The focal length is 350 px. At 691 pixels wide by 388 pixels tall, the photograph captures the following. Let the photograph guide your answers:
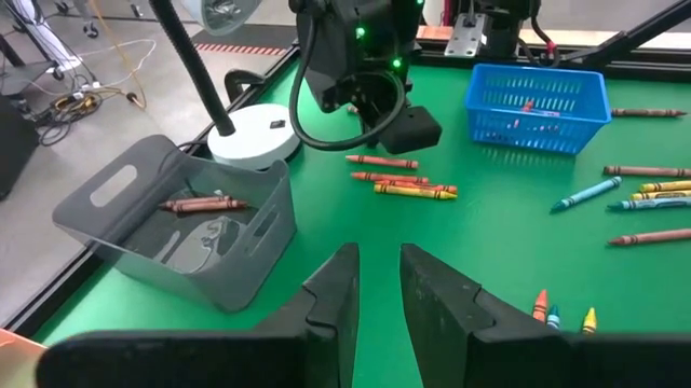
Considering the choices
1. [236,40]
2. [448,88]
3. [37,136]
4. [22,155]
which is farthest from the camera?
[236,40]

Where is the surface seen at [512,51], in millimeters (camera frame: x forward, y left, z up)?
(562, -265, 237)

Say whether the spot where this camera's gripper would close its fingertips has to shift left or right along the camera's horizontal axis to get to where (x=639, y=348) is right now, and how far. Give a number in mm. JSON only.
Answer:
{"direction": "right", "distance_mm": 19}

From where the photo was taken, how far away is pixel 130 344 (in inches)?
1.37

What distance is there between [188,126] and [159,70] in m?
0.96

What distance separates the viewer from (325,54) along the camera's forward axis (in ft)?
0.96

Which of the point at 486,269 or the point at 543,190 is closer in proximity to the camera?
the point at 486,269

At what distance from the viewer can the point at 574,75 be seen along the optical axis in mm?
439

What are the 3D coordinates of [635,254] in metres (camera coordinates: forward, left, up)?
(0.316, -0.262, -0.053)

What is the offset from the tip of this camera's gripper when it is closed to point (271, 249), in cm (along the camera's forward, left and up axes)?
(22.6, 8.4, -3.1)

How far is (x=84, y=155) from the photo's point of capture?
80.07 inches

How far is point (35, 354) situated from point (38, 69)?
339.2 cm

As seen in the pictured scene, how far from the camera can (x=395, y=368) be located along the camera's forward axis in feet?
0.90

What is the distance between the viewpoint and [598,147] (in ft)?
1.37

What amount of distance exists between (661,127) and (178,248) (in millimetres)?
594

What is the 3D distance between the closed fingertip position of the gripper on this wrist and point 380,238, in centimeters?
25.4

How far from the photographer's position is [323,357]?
0.136ft

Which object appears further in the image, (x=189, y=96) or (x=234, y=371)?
(x=189, y=96)

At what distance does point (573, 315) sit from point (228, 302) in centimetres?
29.1

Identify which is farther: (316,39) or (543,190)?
(543,190)

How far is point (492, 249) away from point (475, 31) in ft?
1.47

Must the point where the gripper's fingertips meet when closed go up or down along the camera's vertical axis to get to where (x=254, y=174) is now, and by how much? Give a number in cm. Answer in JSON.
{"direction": "up", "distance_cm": 4.4}

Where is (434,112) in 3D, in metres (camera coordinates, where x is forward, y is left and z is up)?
(0.505, -0.124, 0.122)

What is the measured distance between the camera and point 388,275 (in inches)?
13.03

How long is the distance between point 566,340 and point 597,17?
2.62m

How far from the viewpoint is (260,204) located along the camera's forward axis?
15.75 inches

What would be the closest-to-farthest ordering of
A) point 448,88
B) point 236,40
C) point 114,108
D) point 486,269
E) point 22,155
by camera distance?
1. point 486,269
2. point 448,88
3. point 22,155
4. point 114,108
5. point 236,40
